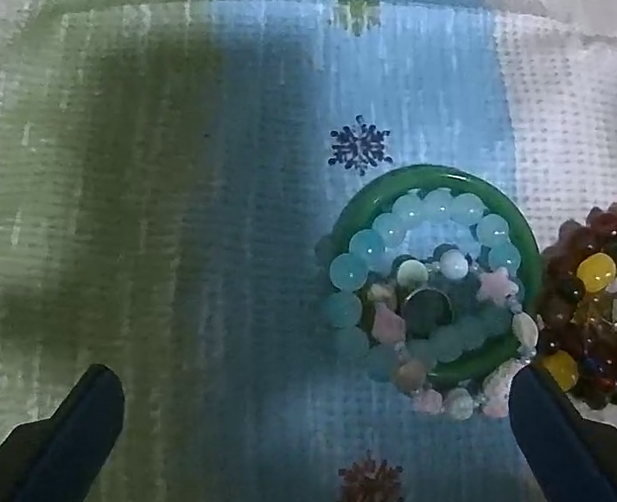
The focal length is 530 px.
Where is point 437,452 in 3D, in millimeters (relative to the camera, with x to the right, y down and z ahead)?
(42, 66, 163)

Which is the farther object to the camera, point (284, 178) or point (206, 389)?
point (284, 178)

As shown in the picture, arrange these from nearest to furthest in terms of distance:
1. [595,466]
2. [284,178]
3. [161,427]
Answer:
[595,466], [161,427], [284,178]

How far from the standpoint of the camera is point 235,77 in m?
0.192

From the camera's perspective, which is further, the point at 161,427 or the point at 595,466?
the point at 161,427

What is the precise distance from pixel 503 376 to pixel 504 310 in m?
0.023

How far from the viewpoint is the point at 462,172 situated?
0.186 m

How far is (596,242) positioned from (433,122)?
0.251 feet

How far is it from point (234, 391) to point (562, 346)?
0.361 feet

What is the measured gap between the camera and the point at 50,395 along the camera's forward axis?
154 mm

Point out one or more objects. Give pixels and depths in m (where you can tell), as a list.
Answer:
- striped cloth (153, 110): 0.187 m
- green bangle (506, 213)

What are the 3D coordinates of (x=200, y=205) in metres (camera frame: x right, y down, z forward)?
(-0.037, -0.015, 0.178)

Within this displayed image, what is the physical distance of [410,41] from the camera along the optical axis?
20.0 centimetres

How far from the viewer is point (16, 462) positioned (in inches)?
2.86

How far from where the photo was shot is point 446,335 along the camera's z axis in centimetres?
17.1

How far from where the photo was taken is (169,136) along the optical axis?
0.185 metres

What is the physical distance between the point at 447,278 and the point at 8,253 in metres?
0.153

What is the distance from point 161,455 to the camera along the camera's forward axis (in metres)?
0.153
